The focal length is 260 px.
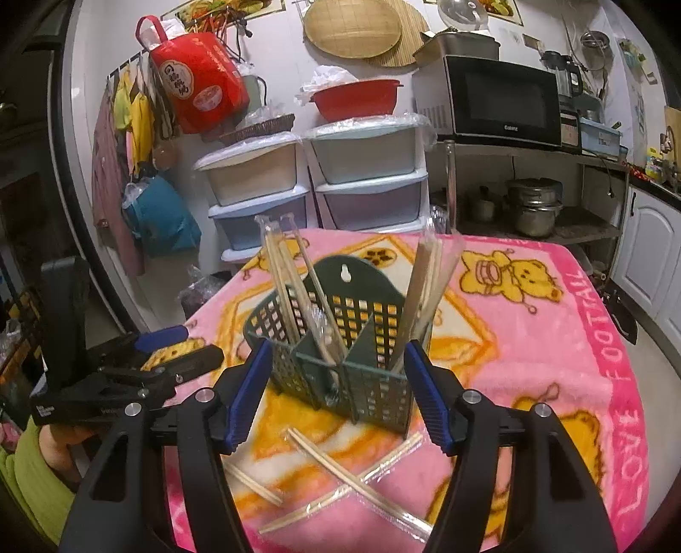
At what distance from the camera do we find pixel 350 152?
0.66 metres

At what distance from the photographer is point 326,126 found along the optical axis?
626mm

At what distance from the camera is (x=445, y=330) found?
34.8cm

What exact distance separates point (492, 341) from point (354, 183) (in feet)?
1.84

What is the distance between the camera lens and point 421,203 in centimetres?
78.8

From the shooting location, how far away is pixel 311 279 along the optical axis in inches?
10.73

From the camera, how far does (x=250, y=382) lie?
0.300 feet

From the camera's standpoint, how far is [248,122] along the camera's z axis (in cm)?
67.0

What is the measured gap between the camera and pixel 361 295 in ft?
0.83

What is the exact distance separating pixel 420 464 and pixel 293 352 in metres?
0.17

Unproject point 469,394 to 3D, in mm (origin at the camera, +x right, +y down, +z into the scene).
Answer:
(46, 40, 76)

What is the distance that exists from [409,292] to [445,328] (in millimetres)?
196

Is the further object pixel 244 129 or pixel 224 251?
pixel 224 251

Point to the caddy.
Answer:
[341,340]

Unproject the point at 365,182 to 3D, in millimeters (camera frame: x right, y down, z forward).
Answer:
(78, -274, 700)

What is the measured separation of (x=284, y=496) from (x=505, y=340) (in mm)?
337

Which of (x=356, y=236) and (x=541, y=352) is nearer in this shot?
(x=541, y=352)

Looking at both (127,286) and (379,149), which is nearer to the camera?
(379,149)
